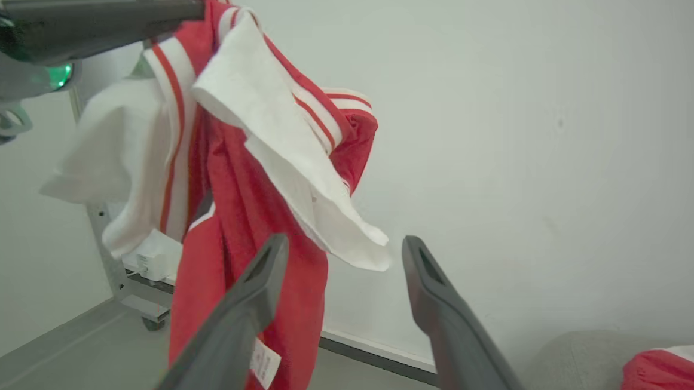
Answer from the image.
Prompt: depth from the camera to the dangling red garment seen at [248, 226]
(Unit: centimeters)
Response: The depth is 16.3 cm.

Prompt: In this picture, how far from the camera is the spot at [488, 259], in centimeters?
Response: The depth is 52.7 cm.

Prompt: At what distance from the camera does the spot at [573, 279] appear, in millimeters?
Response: Estimated at 476 mm.

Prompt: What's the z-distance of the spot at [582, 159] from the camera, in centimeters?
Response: Looks like 43.8 cm.

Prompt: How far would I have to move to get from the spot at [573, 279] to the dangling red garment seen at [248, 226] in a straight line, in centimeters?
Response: Around 55.8 cm, point to point.

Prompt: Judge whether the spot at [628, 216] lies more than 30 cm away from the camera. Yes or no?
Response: yes

